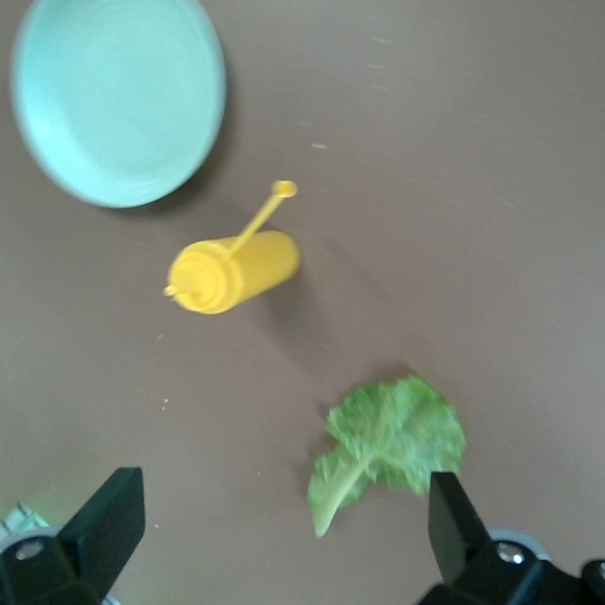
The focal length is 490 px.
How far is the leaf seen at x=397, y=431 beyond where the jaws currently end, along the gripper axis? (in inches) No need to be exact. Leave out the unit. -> 10
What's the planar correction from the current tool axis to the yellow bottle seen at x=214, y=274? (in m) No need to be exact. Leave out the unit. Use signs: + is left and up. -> 0.05, 0.06
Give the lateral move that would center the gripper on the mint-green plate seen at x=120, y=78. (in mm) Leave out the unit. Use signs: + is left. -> 171
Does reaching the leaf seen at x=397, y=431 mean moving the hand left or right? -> right
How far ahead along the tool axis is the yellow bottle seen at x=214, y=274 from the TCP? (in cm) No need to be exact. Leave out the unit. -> 14
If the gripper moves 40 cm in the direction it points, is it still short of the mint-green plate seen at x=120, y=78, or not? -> No
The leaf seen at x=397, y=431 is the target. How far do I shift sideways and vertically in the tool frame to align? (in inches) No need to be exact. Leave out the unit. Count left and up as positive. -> -3, -3
